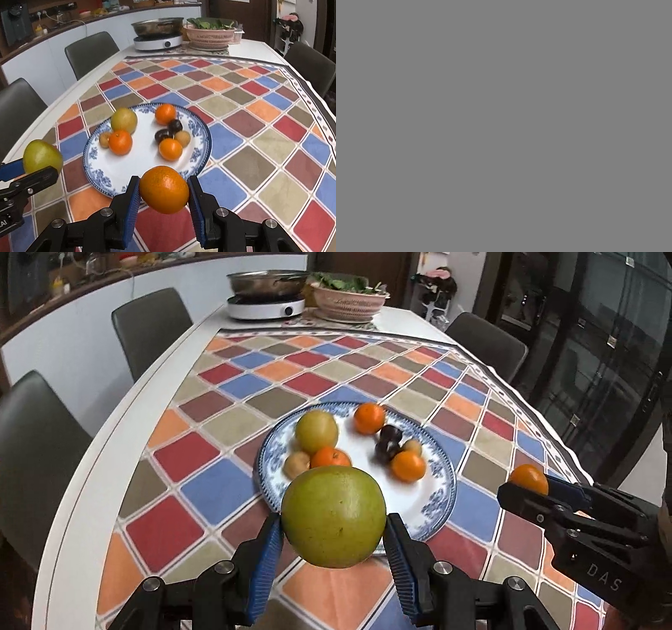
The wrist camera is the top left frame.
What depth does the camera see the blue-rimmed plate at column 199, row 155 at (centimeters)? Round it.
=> 24cm
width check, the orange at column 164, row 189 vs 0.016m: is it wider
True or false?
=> true
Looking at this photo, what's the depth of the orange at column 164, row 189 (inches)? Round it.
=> 4in
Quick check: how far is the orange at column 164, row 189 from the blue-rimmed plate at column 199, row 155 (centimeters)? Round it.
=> 15cm
